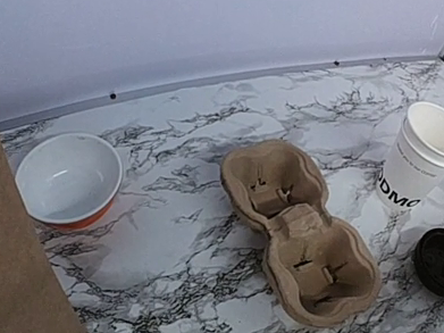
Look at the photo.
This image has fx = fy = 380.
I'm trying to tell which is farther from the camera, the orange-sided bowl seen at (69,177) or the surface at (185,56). surface at (185,56)
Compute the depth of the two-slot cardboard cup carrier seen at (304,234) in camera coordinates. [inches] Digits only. 14.3
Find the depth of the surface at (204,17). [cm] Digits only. 53.3
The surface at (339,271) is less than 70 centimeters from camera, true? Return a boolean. True
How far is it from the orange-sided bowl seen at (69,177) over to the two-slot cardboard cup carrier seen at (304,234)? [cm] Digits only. 26.4
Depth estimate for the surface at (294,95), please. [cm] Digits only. 58.9
